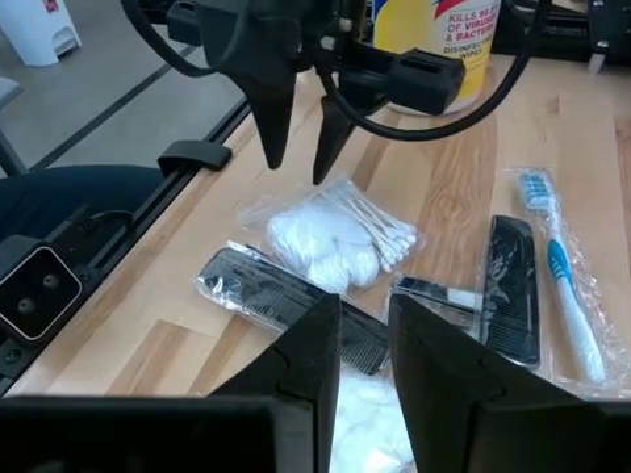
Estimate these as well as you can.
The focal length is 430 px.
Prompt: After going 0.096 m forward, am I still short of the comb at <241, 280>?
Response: yep

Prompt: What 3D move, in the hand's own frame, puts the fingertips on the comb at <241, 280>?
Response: left 0.060 m / down 0.055 m / forward 0.131 m

